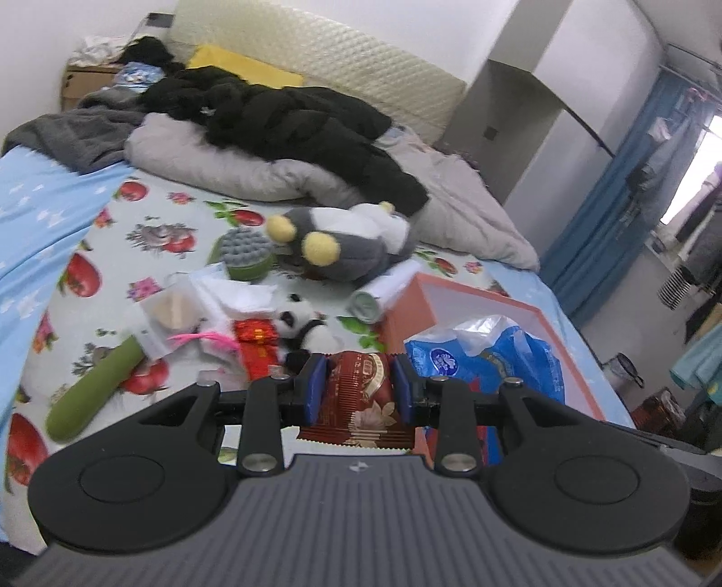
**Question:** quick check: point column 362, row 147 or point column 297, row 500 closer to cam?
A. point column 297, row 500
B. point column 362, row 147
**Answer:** A.

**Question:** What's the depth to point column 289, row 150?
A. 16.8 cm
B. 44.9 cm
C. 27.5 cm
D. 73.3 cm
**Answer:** D.

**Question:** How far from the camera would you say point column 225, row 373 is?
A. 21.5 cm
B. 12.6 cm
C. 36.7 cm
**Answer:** C.

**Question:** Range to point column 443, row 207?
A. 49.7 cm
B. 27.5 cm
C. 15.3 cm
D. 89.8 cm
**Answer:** D.

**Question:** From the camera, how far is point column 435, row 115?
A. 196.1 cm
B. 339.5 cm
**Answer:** A.

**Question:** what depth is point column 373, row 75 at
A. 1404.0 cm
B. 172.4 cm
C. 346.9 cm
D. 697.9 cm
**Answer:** B.

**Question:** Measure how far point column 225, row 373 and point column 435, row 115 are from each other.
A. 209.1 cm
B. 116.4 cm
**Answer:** A.

